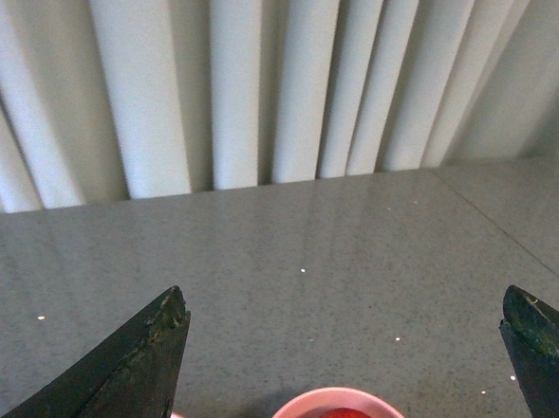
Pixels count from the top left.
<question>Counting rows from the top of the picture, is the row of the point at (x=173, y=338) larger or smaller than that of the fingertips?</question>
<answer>Larger.</answer>
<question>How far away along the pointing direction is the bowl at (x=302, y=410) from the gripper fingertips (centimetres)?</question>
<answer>10.1 centimetres.</answer>
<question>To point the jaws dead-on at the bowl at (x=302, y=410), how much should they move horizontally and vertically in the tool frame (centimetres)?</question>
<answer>1.0 centimetres to the left, 21.4 centimetres down.</answer>
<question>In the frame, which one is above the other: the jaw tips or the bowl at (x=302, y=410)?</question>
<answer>The jaw tips.</answer>
